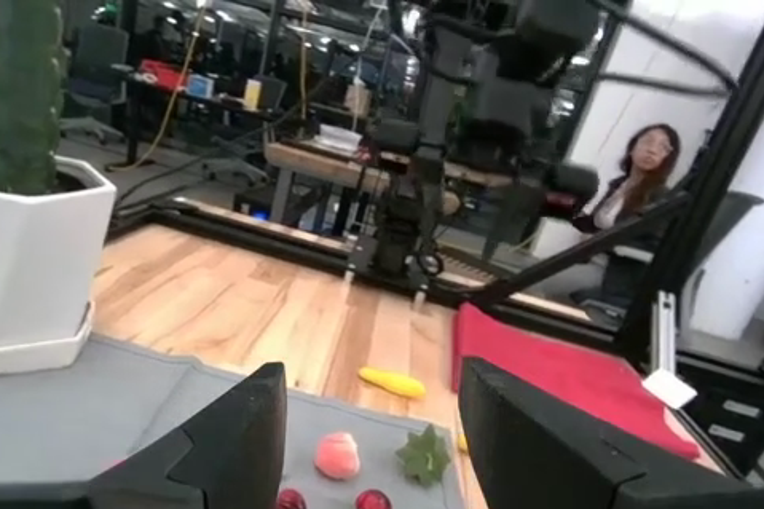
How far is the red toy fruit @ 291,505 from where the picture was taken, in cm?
Around 30.6 cm.
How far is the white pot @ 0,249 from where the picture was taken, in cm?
Around 32.9 cm.
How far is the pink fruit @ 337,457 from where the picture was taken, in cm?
Around 35.5 cm.
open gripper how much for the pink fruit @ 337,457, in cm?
Around 3.0 cm.
